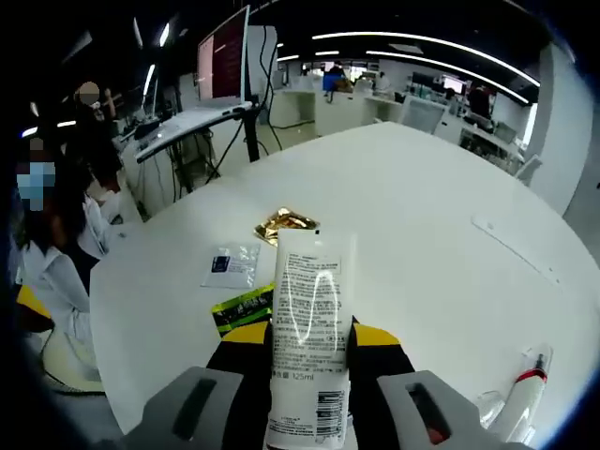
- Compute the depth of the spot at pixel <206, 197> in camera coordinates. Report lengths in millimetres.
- I'd say 326mm.
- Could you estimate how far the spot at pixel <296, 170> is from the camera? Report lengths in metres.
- Close to 0.383m.
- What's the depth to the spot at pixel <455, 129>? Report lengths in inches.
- It's roughly 55.8in from the lens.
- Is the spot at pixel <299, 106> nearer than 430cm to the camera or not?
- yes
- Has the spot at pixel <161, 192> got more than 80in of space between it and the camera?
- no
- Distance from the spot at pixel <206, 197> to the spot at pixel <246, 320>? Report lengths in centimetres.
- roughly 25.5cm
